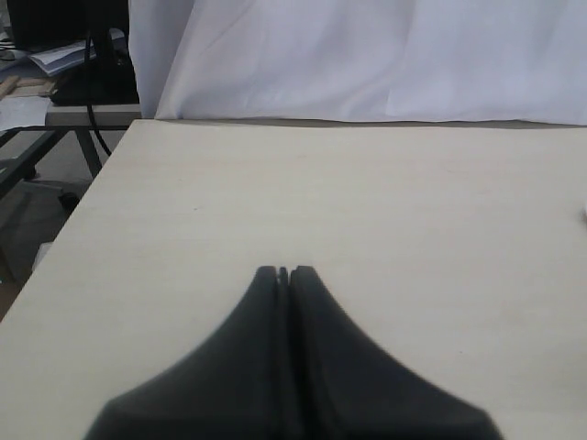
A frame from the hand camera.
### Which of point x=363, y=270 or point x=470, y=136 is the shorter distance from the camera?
Point x=363, y=270

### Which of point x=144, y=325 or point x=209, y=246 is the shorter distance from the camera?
Point x=144, y=325

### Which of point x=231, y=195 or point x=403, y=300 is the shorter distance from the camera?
Point x=403, y=300

